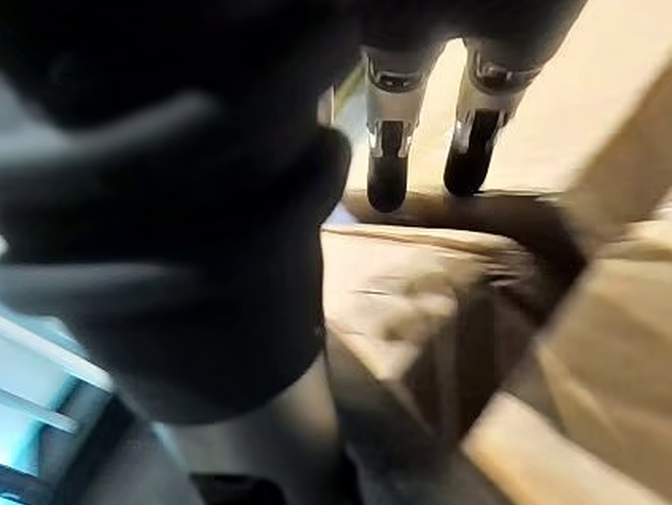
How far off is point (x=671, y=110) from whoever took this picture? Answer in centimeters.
It's roughly 13.2 cm from the lens.
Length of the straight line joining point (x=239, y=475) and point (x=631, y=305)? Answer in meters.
roughly 0.081 m
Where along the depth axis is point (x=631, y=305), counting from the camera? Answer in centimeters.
About 9.3 cm from the camera.
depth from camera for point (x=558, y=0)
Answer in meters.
I'd say 0.069 m.
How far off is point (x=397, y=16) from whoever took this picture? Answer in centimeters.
It's 6.9 cm away.
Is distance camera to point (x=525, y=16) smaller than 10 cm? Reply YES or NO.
YES
